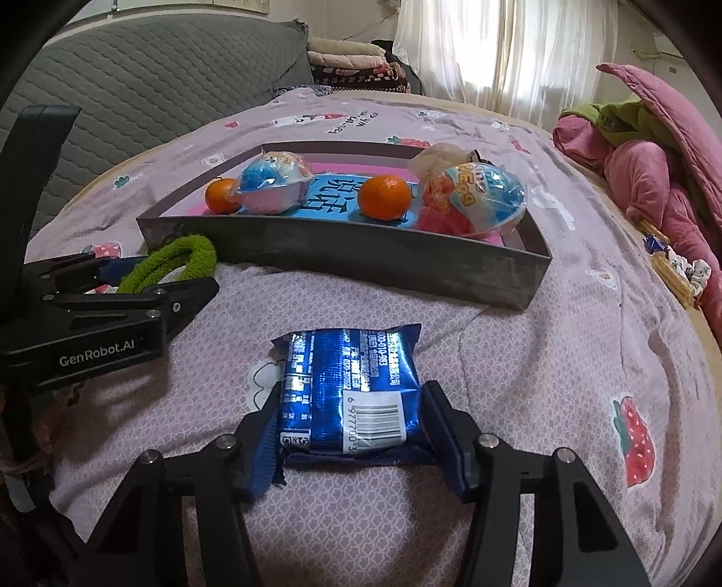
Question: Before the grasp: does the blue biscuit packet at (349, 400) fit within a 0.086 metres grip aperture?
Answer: Yes.

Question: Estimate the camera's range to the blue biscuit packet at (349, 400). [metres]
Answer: 0.095 metres.

